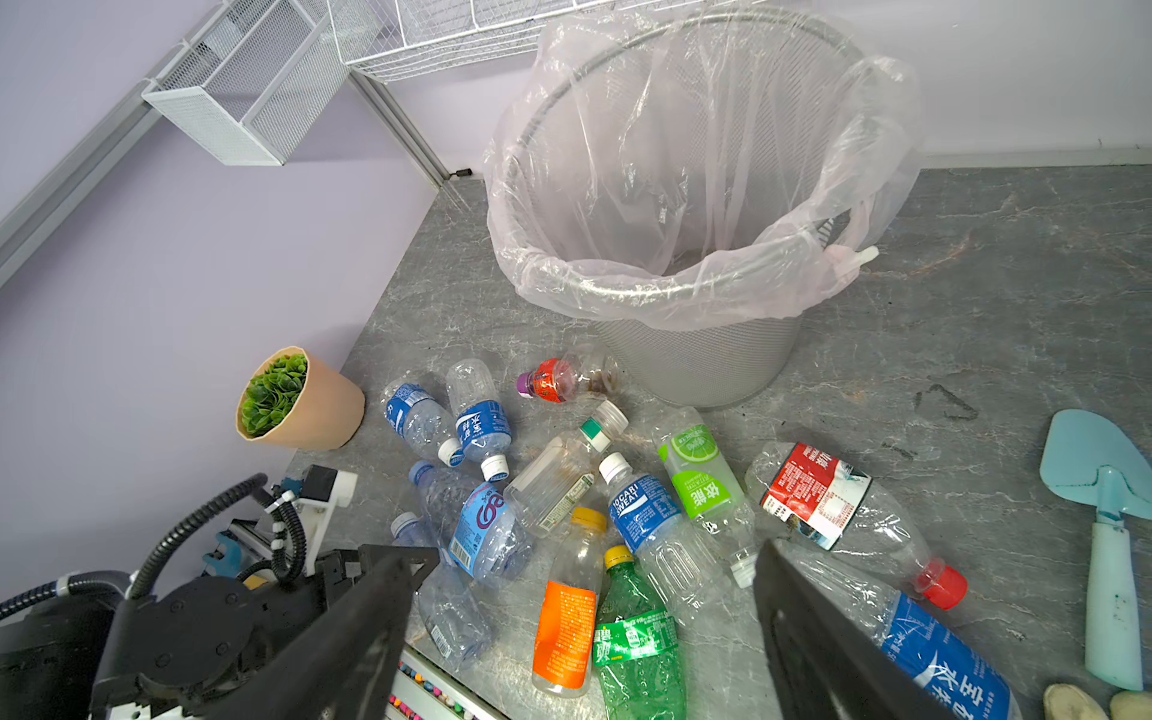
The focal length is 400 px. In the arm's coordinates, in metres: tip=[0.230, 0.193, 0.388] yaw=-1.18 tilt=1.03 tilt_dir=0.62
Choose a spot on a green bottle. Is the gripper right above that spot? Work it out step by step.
Green bottle: at (633, 643)
Where the gripper would land: (708, 588)
Error right in the image ≈ -0.075 m
Error up in the image ≈ -0.040 m
Image right, in the arm's axes = (cos(yaw), sin(yaw)) = (cos(-1.18), sin(-1.18)) = (0.381, -0.925)
Image up, in the arm's axes = (-sin(yaw), cos(yaw)) = (0.925, 0.381)
Move = error right × image right + error up × image up = -0.075 × (0.381, -0.925) + (-0.040) × (0.925, 0.381) = (-0.066, 0.054) m
Goal = tip + move = (0.230, 0.193) + (-0.066, 0.054) = (0.164, 0.247) m
Length of the move = √((-0.066)² + 0.054²) = 0.085 m
Lined up (within 0.02 m)? 0.085 ≥ 0.02, so no
